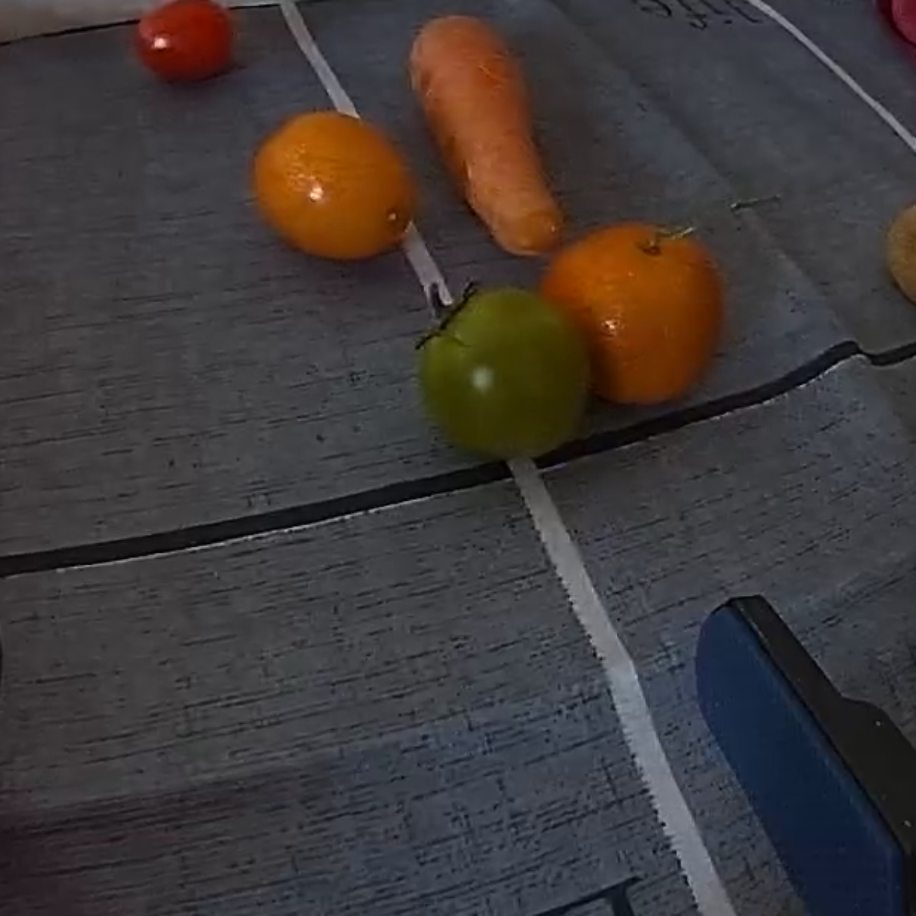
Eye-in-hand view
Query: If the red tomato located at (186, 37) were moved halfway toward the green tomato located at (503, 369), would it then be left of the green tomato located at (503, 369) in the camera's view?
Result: Yes.
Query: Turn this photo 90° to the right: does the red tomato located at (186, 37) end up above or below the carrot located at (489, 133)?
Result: Above.
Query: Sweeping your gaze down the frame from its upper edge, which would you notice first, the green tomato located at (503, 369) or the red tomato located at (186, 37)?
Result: The red tomato.
